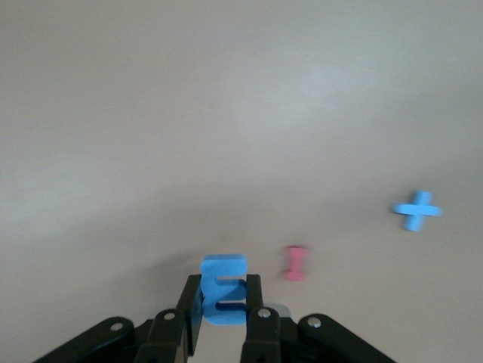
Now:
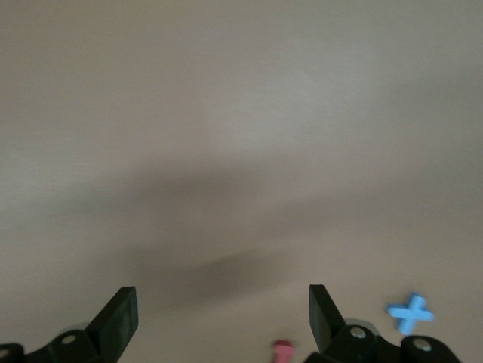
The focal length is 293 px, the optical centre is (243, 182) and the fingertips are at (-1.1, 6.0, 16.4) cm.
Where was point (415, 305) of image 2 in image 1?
[422, 200]
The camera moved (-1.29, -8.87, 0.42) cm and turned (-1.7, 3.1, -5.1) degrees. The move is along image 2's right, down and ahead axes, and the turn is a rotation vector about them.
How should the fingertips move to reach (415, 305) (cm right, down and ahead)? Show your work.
Match in image 1: (422, 200)
Lens distortion: small
Without the rotation = (422, 200) rotated by (1.7, -3.1, 5.1) degrees = (399, 206)
Parallax in y = 206 - 305 = -99 px
Pixels from centre = 206 - 182 = 24 px
Depth = (focal length * move down - pixels from centre * move ahead) / parallax = (293 * (-8.87) - 24 * 0.42) / (-99) = (-2598.91 - 10.08) / (-99) = -2608.99 / (-99) = 26.4 cm
Right of the camera ~ 15.7 cm
Down from the camera ~ 11.2 cm
Offset = (right, down, depth) - fingertips = (15.7, 11.2, 26.4) - (-1.1, 6.0, 16.4) = (16.8, 5.2, 10.0) cm
Would closing now pinch that exact spot? no
